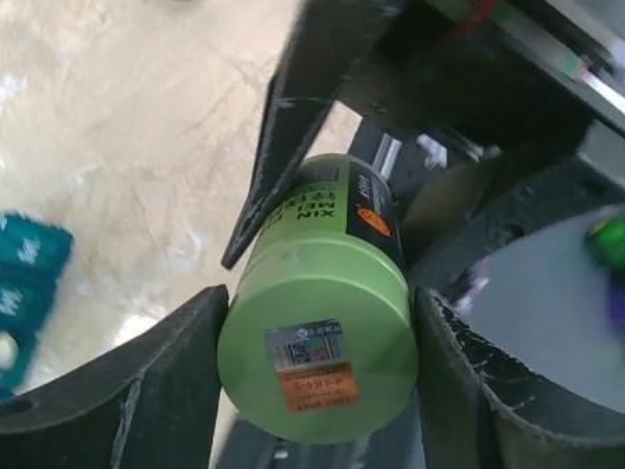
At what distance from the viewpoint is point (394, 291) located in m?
0.13

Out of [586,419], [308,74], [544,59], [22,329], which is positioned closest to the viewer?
[586,419]

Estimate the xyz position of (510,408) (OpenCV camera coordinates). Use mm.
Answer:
(26, 23, 71)

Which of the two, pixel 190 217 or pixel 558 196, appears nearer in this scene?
pixel 558 196

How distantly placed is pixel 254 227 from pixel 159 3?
0.31 metres

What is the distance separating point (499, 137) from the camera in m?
0.17

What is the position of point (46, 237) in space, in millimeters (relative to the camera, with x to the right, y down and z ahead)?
(-140, 1, 297)

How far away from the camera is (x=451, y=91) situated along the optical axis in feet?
0.52

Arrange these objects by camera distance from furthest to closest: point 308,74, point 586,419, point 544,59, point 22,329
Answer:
point 22,329 > point 308,74 > point 544,59 > point 586,419

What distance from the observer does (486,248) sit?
0.558 ft

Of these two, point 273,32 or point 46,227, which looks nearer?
point 46,227

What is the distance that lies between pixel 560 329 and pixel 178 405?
616 millimetres

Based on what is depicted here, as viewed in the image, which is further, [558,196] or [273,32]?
[273,32]

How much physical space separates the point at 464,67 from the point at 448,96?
18 mm

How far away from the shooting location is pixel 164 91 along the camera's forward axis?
398 mm

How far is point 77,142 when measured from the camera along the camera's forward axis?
1.139ft

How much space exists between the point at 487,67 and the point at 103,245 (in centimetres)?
27.1

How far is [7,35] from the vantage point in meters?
0.34

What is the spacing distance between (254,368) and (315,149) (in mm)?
359

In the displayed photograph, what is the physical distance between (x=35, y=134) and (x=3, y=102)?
0.03 metres

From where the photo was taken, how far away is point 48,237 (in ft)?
0.97

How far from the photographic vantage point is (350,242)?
0.14 metres

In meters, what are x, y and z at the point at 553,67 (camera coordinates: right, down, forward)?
(0.058, -0.040, 0.126)
